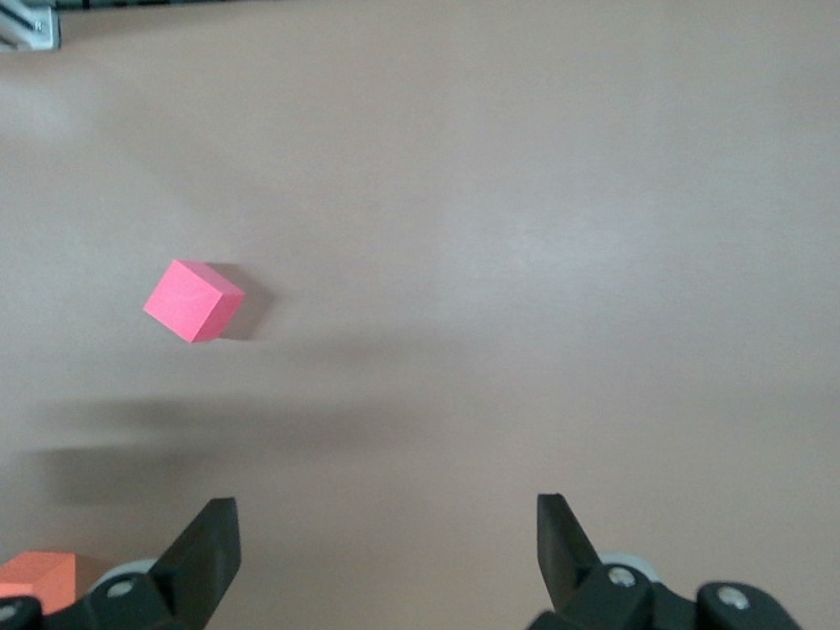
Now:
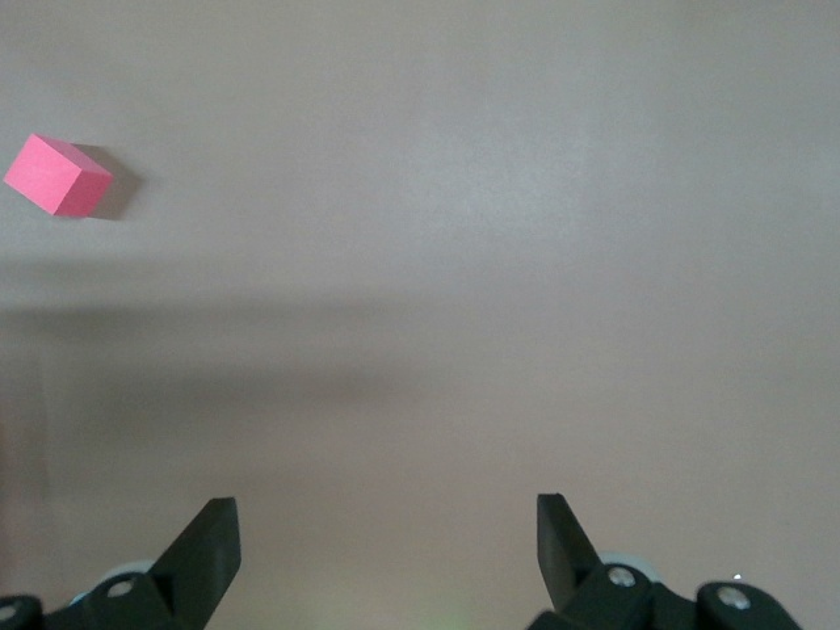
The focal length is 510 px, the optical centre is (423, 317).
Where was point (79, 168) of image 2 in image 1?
[218, 292]
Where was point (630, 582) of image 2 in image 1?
on the gripper
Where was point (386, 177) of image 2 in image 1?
[544, 283]
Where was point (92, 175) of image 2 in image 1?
[227, 296]
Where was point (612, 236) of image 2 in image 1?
[813, 339]
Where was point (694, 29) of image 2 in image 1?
out of view
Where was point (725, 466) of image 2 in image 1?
out of view
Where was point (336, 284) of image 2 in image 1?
[488, 404]
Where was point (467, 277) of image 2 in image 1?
[640, 392]
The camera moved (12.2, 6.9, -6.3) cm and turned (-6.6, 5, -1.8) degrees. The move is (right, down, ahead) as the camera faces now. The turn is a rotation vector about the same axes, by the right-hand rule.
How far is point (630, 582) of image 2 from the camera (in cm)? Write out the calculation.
Match in image 1: it moves with the camera, so can't triangulate
Depth ≈ 10.2 cm
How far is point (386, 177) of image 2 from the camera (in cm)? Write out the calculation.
Match in image 1: (544, 283)
Lens distortion: small
Corrected for the turn = (544, 283) rotated by (6.6, -5, 1.8) degrees = (501, 227)
Disparity in x = 501 - 386 = 115 px
Pixels from centre = 501 - 423 = 78 px
Depth = (focal length × move right - pixels from centre × move ahead) / disparity = (510 × 12.2 - 78 × (-6.3)) / 115 = (6222 - (-491.4)) / 115 = 6713.4 / 115 = 58.4 cm
